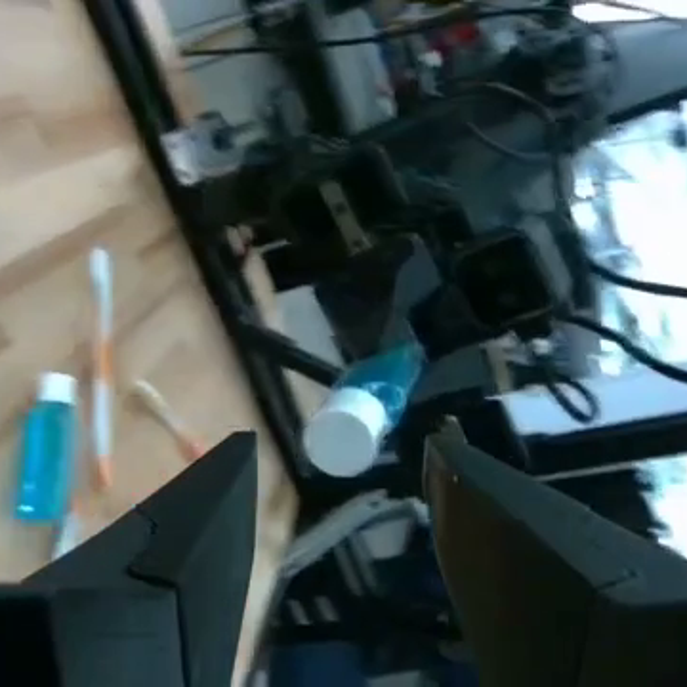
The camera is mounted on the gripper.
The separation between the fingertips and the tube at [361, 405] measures 8.2cm.
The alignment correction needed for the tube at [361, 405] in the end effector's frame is 1.3cm to the right and 2.6cm down.
